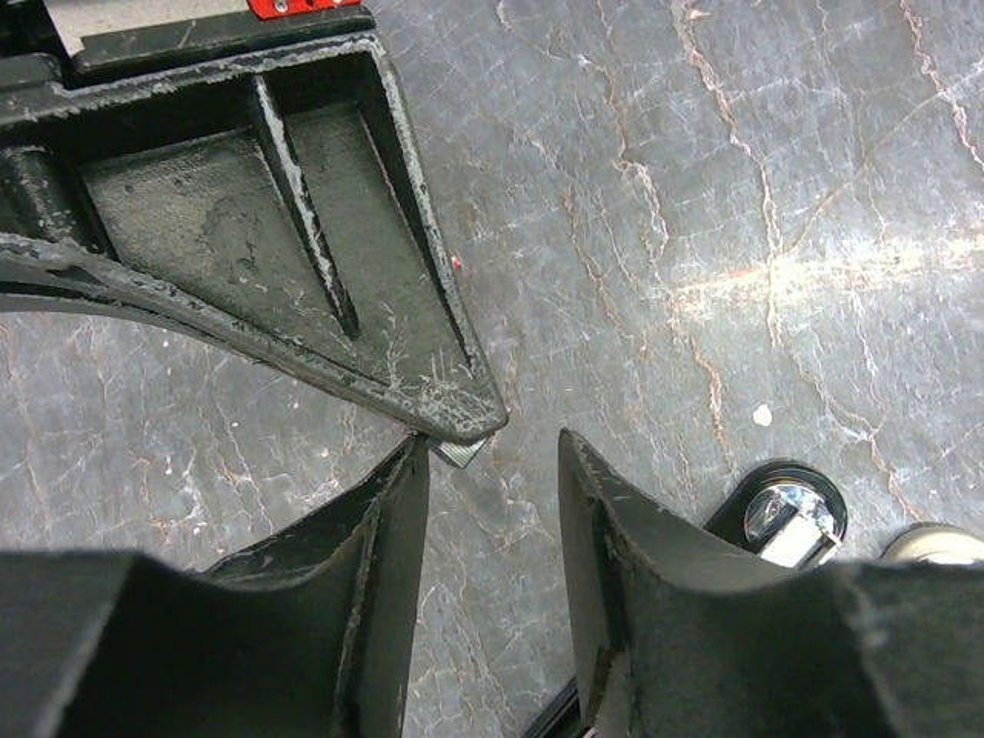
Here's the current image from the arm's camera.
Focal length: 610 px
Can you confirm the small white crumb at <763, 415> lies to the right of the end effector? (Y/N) Y
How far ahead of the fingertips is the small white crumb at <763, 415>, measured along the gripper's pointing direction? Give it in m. 0.048 metres
